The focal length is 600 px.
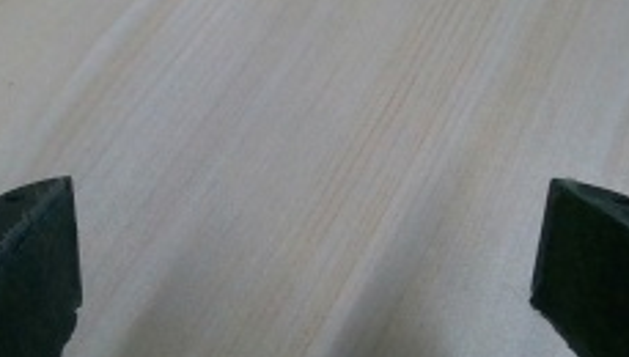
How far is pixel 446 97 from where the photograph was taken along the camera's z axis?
0.153 meters

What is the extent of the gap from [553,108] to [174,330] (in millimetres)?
107

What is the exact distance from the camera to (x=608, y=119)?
0.157 meters

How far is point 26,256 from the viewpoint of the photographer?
0.074 metres

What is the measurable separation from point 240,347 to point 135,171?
4.6 centimetres

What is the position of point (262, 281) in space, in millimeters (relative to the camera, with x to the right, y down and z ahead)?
(-12, 22, 128)

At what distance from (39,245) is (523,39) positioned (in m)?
0.134

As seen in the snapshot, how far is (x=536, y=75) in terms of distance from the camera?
0.524 ft

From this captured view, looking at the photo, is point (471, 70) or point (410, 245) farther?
point (471, 70)

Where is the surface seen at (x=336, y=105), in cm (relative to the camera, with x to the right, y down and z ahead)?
(0.5, -1.8, 14.8)

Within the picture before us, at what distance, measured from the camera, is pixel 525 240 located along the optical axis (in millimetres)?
140

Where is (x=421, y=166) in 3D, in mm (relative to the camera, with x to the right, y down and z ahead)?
(25, -3, 144)

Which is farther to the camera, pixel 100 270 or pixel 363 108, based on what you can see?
pixel 363 108

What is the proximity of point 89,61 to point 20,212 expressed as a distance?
3.03 inches

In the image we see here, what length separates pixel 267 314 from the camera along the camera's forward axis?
0.411 ft

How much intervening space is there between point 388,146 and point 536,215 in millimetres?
37

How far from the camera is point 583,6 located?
17.1cm

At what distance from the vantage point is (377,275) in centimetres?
13.2

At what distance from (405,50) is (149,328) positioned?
94 mm

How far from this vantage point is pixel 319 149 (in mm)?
143
